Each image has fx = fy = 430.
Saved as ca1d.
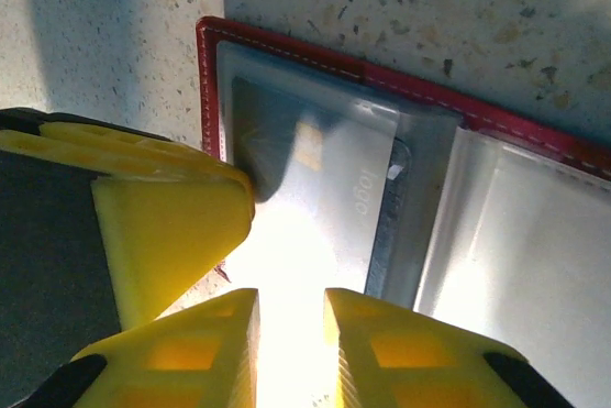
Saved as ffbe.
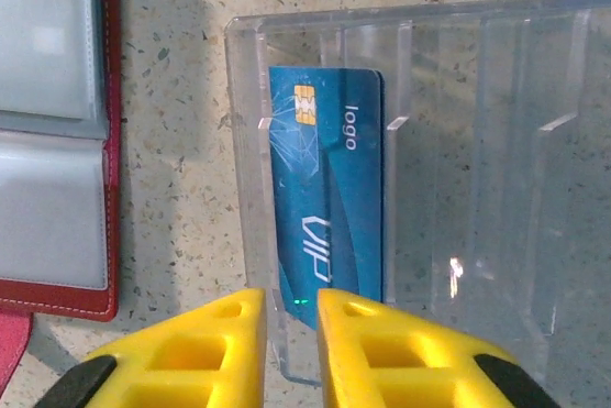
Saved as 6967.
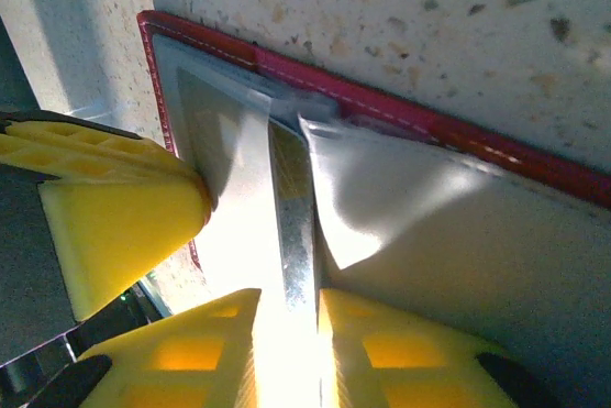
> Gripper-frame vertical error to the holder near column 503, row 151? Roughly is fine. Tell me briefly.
Approximately 5cm up.
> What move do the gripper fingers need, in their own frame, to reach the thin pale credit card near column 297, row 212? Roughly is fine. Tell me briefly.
Estimate: 0cm to the right, 2cm up and 1cm forward.
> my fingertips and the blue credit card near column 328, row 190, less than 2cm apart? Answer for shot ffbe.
No.
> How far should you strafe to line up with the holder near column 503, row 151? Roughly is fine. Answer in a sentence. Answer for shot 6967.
It comes to 3cm to the right.
